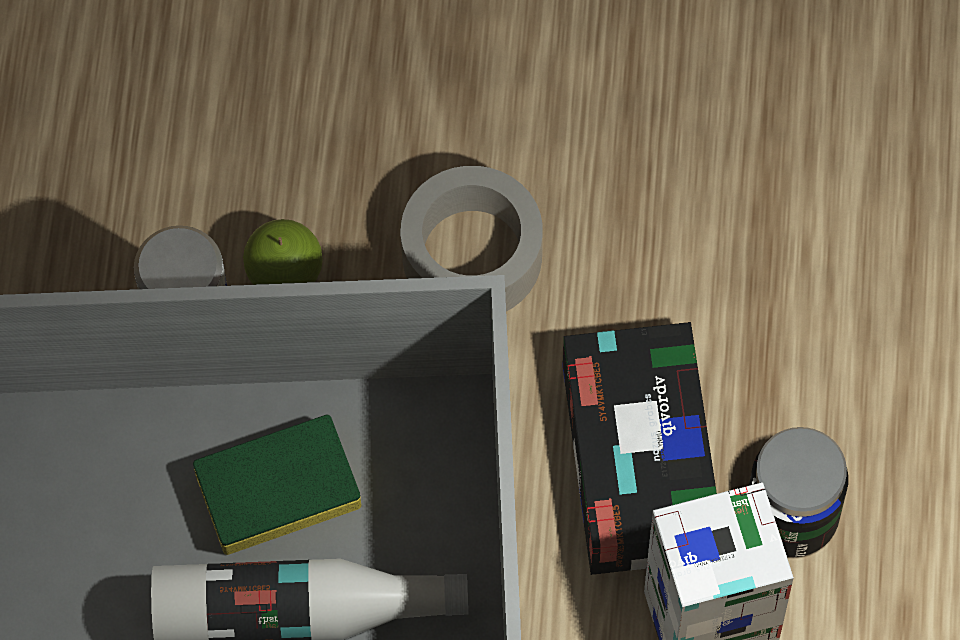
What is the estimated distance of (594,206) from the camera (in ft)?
9.20

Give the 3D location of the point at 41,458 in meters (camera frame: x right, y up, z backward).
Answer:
(-0.333, -0.105, -2.724)

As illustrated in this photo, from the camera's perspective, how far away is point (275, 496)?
2682 millimetres

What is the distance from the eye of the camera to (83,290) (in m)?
2.78

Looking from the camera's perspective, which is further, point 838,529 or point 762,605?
point 838,529

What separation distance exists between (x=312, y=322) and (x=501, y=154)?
265 millimetres

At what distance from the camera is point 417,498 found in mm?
2709

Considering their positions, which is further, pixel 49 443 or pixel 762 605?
pixel 49 443

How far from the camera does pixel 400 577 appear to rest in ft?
8.67

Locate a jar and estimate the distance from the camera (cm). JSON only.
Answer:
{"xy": [803, 487], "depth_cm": 260.6}

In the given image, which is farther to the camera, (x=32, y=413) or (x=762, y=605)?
(x=32, y=413)

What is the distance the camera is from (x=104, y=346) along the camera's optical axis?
8.750 feet

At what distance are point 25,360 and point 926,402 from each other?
2.245 ft

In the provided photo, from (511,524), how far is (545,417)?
0.741 ft

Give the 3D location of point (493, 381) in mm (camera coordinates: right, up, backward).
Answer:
(10, -46, -2697)

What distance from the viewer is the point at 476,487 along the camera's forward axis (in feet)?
8.90

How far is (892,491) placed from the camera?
271.2cm

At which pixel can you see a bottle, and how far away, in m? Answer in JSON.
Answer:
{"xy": [292, 599], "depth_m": 2.617}

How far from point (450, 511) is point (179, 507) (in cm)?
20.5
